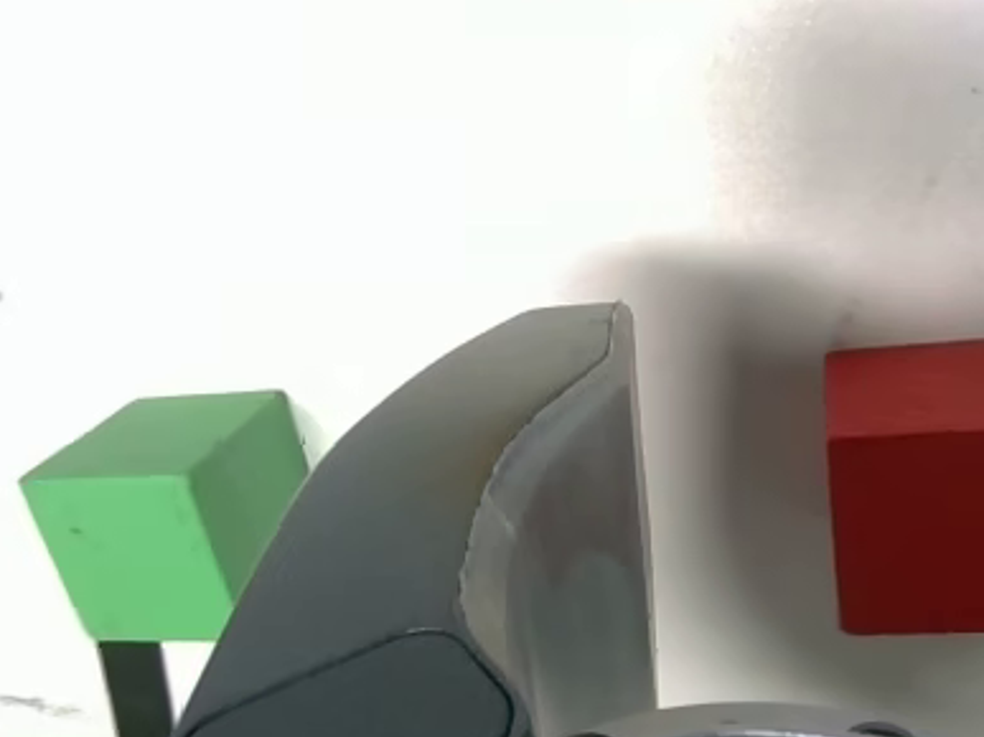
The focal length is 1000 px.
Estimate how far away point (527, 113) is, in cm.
18.6
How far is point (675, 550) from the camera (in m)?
0.222
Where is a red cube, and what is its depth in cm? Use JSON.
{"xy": [952, 484], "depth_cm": 16.1}
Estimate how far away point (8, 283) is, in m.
0.223
